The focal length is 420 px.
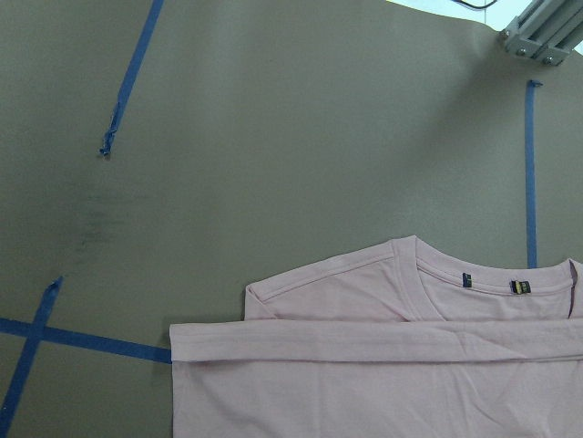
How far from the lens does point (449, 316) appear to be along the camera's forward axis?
366 mm

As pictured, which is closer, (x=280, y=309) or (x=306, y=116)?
(x=280, y=309)

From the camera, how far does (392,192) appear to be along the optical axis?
395mm

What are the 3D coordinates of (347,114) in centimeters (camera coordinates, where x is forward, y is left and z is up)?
(41.4, -5.4, 10.4)

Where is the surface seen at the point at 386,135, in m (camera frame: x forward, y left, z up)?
(0.414, -0.092, 0.084)

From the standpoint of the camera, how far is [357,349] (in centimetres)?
34.1

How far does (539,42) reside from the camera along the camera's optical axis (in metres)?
0.449

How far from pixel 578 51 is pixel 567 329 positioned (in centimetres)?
32.7

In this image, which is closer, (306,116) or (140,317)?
(140,317)

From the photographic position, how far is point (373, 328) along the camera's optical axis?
0.348m

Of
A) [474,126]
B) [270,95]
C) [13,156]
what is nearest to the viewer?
[13,156]

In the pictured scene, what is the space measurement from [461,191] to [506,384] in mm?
175

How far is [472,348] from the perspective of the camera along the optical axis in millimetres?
360

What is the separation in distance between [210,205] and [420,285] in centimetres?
19.5

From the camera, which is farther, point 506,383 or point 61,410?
point 506,383

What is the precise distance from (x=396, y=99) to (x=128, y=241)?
28.9 cm

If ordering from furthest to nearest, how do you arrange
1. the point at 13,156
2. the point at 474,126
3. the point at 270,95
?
the point at 474,126 > the point at 270,95 > the point at 13,156

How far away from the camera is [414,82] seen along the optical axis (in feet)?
1.440

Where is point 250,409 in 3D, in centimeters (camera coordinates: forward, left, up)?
(31.7, 3.1, -14.0)

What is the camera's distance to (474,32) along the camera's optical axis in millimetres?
474

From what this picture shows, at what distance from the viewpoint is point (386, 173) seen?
0.400 m

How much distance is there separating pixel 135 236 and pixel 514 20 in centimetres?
44.8

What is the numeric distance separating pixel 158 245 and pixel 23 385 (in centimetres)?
13.5
